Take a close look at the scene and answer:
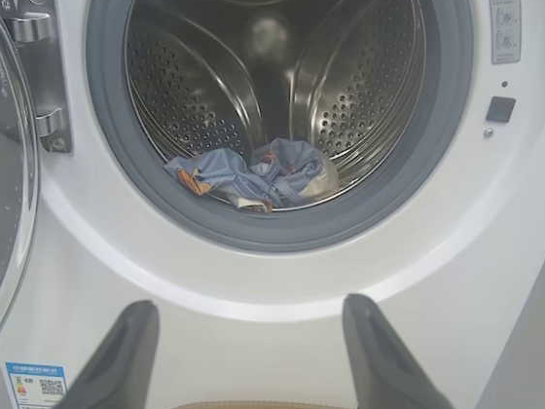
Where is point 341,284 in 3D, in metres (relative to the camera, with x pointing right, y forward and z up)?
(0.075, 0.508, -0.088)

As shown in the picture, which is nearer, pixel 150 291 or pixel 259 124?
pixel 150 291

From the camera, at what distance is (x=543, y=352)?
849 mm

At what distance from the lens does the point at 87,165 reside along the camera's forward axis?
44.4cm

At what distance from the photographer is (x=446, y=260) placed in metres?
0.484

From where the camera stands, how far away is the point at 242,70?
754mm

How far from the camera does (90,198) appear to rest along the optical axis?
45.6cm

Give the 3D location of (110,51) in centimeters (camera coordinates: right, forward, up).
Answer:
(-13.4, 40.5, 12.6)

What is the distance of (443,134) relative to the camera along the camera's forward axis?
44.7 centimetres

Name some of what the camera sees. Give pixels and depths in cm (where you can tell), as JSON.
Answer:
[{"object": "grey gasket", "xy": [109, 81], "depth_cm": 41.5}, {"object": "drum", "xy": [362, 70]}]

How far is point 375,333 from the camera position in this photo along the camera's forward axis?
0.285 feet

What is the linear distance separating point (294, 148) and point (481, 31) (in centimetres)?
23.7

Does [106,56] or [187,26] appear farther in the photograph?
[187,26]

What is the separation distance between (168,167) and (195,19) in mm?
317

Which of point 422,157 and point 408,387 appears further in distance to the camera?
point 422,157

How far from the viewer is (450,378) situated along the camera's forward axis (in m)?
0.555

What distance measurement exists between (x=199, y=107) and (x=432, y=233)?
436mm

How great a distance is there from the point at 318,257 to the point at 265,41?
1.288 ft
